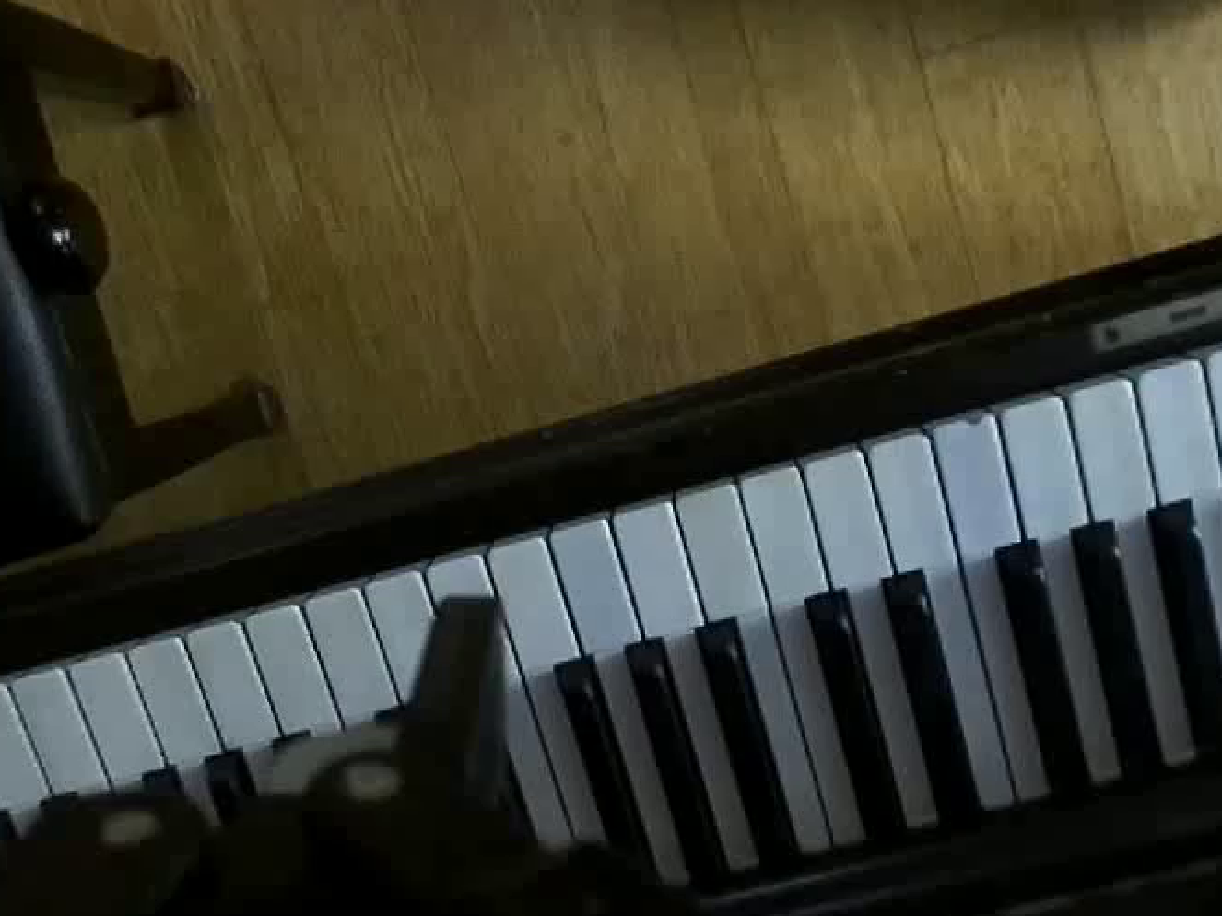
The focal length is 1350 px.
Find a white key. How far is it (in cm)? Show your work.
Location: (1117, 476)
Opposite edges: (1096, 383), (1180, 763)
Size in the image = √((1180 − 1096)² + (763 − 383)²) = 389 px
Physical size ≈ 14.1 cm
Depth = focal length × physical size / size in the image = 1350 × 14.1 / 389 = 48.9 cm
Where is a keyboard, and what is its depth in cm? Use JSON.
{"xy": [880, 568], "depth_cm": 48.0}
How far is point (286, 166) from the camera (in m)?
1.182
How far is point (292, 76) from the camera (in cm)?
116.8
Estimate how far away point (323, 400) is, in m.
1.214
